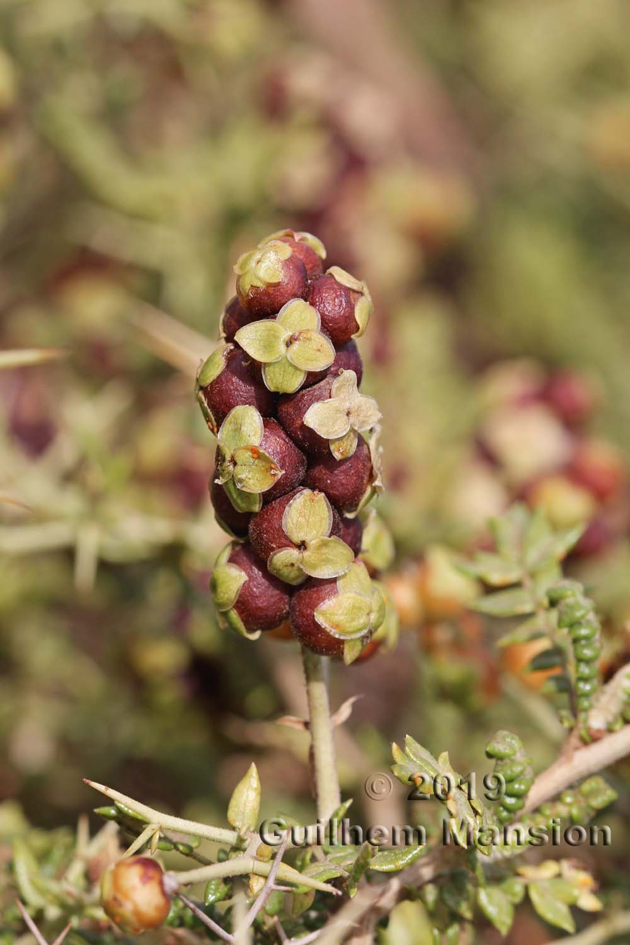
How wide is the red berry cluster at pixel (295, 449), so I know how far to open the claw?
0.010 m
